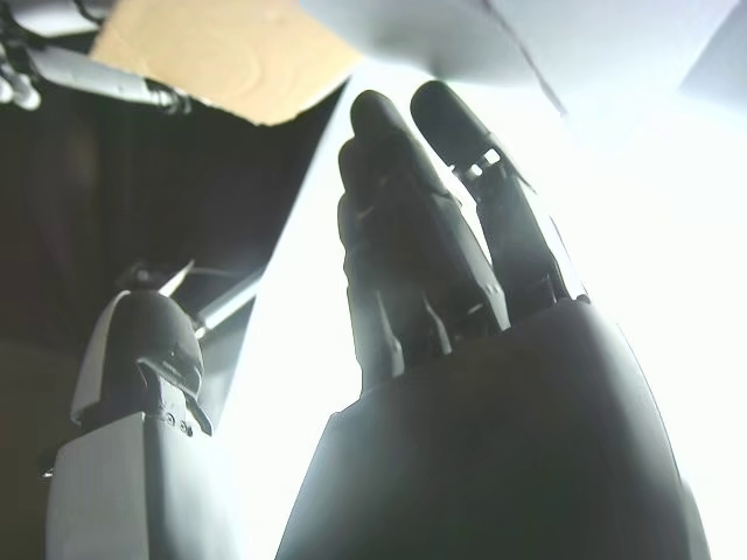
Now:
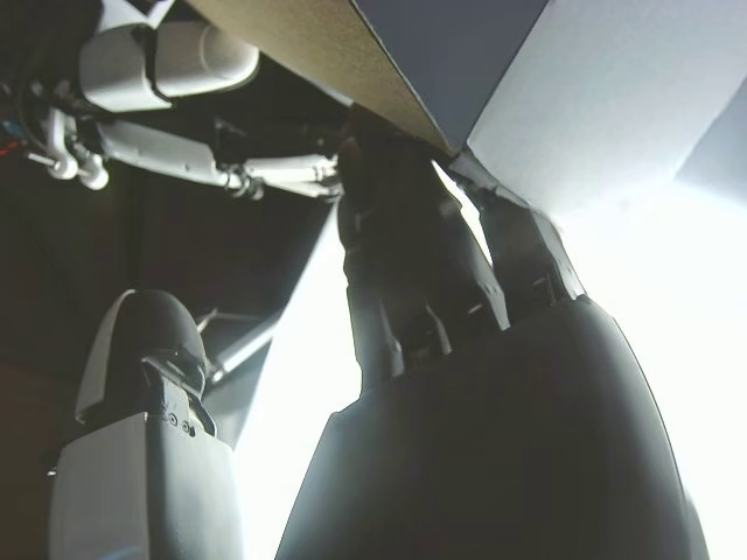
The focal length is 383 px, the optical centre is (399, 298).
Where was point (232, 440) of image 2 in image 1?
[219, 404]
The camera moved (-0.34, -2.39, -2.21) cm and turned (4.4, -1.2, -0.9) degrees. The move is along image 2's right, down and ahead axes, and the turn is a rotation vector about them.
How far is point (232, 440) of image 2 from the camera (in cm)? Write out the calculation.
Match in image 1: (219, 404)
Lens distortion: small
Without the rotation = (219, 404) rotated by (-4.4, 1.2, 0.9) degrees = (223, 432)
Parallax in x = 223 − 232 = -9 px, too small to triangulate
Depth ≈ 60.0 cm
